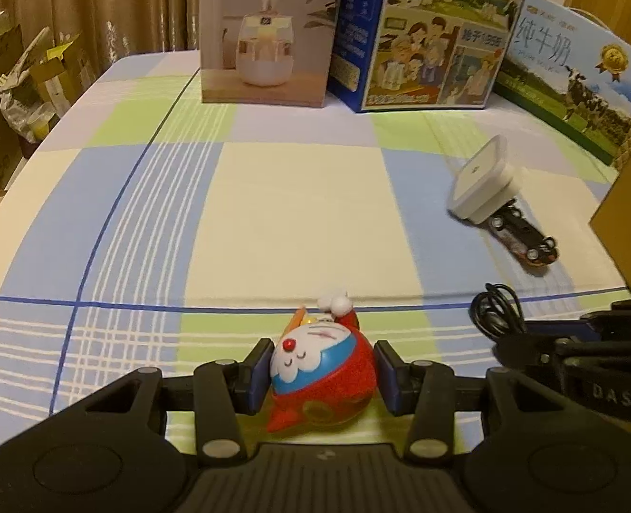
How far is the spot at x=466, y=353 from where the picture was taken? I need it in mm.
194 mm
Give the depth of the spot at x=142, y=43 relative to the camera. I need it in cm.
109.7 cm
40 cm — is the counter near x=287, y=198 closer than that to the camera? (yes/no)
yes
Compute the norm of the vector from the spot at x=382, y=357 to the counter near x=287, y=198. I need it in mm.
167 mm
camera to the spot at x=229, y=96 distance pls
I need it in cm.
34.9 cm
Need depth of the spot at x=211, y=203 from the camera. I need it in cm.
25.3 cm
